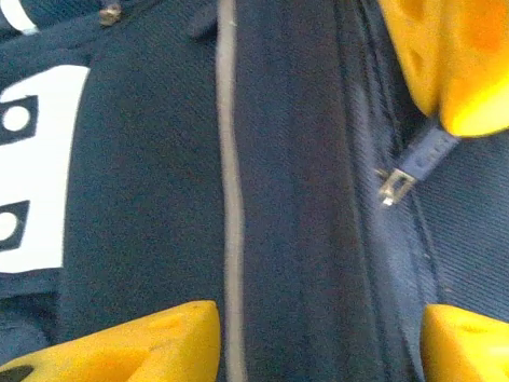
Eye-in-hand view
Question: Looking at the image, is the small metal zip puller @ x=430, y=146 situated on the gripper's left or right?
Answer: right

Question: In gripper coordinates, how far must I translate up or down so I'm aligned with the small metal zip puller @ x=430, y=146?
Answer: up: 3.3 centimetres

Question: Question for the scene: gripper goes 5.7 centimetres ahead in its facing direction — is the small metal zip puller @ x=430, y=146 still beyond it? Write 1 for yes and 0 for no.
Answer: 0

